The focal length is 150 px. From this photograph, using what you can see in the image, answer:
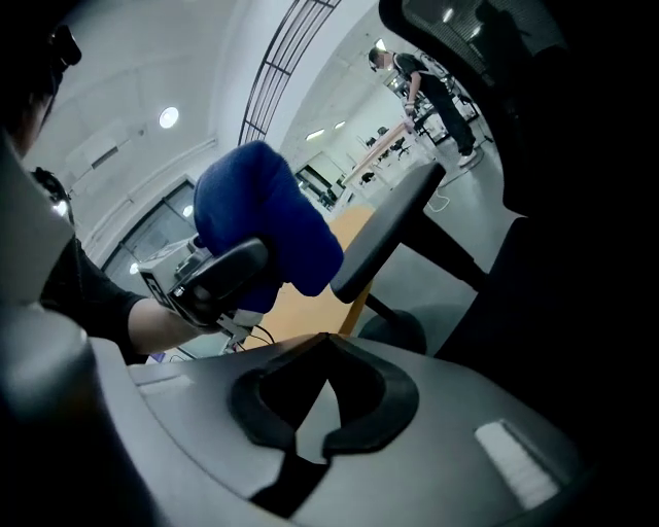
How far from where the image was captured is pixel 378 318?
107.9cm

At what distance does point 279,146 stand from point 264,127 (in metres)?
0.604

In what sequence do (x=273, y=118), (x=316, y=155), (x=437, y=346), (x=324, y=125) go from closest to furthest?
(x=437, y=346)
(x=273, y=118)
(x=324, y=125)
(x=316, y=155)

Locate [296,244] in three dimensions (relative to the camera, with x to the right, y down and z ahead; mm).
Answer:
(-29, -10, 128)

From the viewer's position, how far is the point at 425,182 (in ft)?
0.558

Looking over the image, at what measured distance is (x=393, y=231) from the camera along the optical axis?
0.174 m

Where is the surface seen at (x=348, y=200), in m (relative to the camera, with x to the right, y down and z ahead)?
(0.740, -2.312, 6.226)

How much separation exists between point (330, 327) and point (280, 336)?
0.805ft

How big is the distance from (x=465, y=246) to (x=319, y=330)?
1.119m

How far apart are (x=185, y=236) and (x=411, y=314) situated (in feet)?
15.613

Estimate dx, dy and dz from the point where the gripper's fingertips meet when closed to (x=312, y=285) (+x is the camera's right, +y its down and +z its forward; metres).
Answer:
(-0.010, -0.025, 0.037)

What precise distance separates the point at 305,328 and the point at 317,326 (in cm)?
5.2

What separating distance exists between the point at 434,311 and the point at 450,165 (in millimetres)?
1830

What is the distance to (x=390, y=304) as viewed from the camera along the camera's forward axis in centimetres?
107.5

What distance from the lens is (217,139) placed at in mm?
3343

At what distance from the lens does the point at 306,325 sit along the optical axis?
330 mm

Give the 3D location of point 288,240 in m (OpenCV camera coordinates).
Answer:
(-0.034, -0.013, 0.125)

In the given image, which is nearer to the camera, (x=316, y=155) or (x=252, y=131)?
(x=252, y=131)

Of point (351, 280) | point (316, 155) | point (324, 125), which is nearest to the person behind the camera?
point (351, 280)

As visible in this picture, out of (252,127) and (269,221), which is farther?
(252,127)

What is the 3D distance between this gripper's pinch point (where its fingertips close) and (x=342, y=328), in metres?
0.145

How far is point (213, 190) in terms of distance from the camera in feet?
0.337

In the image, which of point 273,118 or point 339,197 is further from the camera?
point 339,197

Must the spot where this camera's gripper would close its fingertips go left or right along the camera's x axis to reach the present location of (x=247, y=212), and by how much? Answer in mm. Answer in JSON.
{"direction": "left", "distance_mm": 58}

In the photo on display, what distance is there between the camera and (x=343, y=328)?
23.5 cm

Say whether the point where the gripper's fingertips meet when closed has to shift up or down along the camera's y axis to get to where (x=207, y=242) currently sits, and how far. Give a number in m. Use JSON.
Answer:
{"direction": "up", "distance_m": 0.066}

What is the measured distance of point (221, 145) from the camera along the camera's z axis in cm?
348.6
